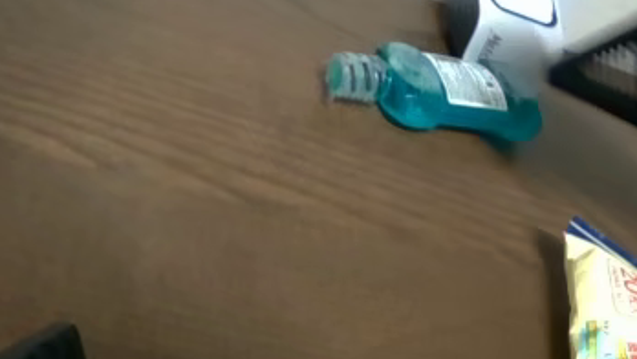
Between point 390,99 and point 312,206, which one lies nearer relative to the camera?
point 312,206

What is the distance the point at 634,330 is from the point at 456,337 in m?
0.09

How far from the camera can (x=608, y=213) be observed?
0.44 meters

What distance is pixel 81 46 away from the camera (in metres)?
0.37

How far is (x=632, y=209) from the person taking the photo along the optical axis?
0.46 m

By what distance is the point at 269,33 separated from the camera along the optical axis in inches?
17.69

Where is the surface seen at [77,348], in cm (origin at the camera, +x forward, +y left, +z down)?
(10.0, 3.8, 2.7)

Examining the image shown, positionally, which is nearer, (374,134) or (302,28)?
(374,134)

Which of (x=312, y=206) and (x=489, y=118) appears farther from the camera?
(x=489, y=118)

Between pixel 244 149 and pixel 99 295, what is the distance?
124mm

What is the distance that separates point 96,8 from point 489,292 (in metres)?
0.31

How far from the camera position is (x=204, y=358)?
0.26 metres

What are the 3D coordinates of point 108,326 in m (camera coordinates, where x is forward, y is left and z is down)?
(0.251, 0.084, 0.059)

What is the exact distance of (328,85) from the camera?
0.42 m

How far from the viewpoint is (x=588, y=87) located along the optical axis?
333 millimetres

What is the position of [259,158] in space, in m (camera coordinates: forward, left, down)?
(0.351, 0.034, -0.013)

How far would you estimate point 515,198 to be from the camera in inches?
16.31

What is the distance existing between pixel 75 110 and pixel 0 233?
8.7 cm

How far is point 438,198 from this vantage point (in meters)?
0.38

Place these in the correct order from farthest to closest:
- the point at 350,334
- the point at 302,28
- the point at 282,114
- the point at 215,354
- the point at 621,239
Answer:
the point at 302,28, the point at 621,239, the point at 282,114, the point at 350,334, the point at 215,354

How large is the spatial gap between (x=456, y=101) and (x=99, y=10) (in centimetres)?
24.9

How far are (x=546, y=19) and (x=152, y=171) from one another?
36.6 centimetres

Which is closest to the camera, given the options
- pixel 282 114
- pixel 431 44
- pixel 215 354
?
pixel 215 354
